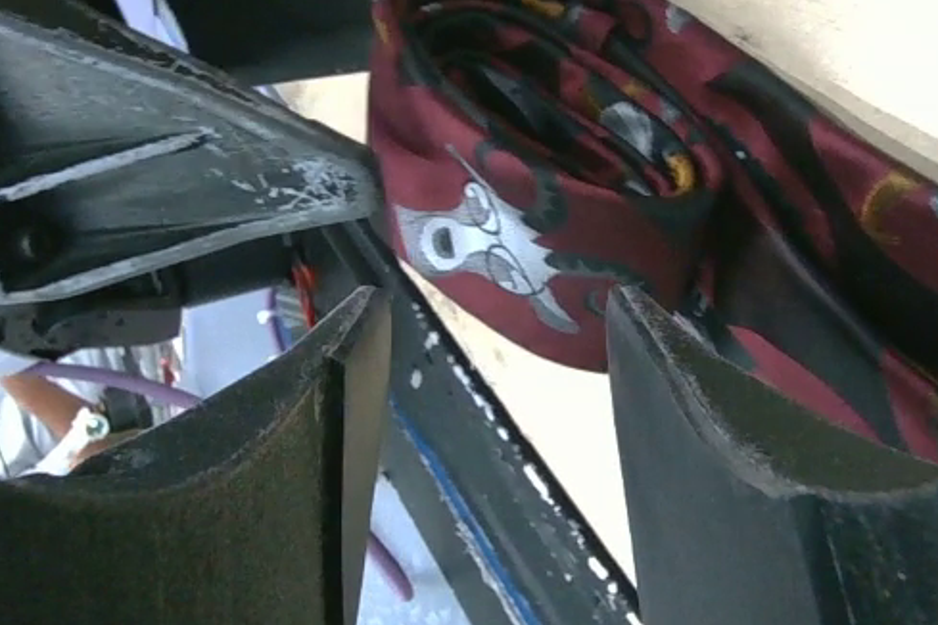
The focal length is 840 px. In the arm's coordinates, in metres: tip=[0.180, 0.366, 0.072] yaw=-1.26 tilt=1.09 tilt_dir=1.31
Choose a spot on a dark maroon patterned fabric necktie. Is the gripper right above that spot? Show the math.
Dark maroon patterned fabric necktie: at (607, 156)
Going straight down, the gripper lands at: (620, 266)
Offset right in the picture ≈ -0.020 m
Offset up in the picture ≈ 0.015 m
Picture right, in the arm's axes = (cos(yaw), sin(yaw)) = (cos(-1.26), sin(-1.26)) = (0.306, -0.952)
Picture up, in the arm's axes = (-sin(yaw), cos(yaw)) = (0.952, 0.306)
Move = offset right · picture right + offset up · picture up = -0.020 · (0.306, -0.952) + 0.015 · (0.952, 0.306) = (0.008, 0.024) m
New position = tip + move = (0.180, 0.366) + (0.008, 0.024) = (0.188, 0.390) m
Distance to move = √(0.008² + 0.024²) = 0.025 m
Lined up (within 0.02 m)? 0.025 ≥ 0.02, so no
